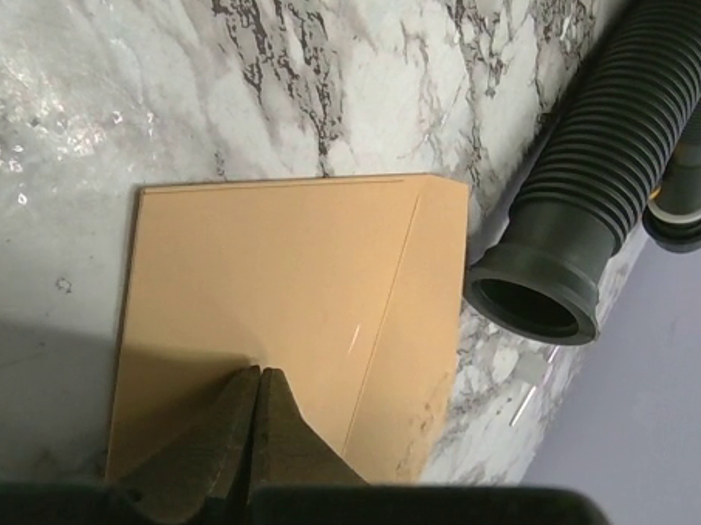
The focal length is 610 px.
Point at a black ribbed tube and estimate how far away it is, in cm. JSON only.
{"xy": [577, 205], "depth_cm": 22.7}
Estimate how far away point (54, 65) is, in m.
0.082
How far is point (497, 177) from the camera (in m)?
0.238
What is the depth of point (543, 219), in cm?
23.0
